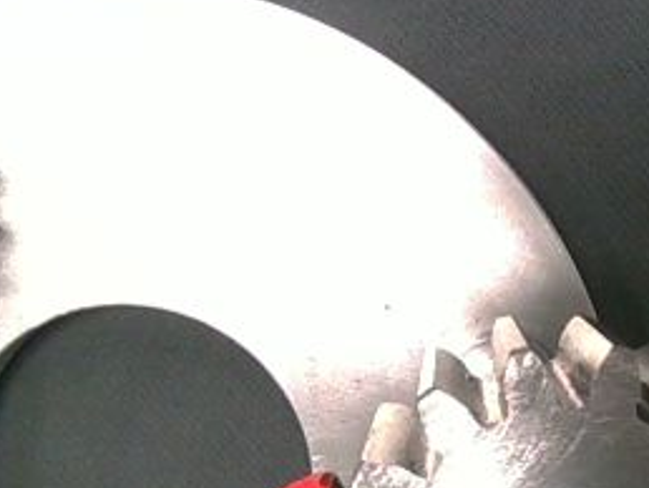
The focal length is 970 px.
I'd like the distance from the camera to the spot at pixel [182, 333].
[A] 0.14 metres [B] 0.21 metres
A
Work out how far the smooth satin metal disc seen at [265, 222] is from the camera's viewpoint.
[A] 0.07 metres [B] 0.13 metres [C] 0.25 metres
B
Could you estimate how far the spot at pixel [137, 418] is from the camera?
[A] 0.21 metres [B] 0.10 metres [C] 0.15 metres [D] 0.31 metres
C
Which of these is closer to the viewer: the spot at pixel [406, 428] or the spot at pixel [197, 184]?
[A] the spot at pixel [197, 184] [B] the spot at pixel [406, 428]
B
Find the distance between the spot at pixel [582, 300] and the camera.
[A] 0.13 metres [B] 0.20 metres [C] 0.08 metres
A
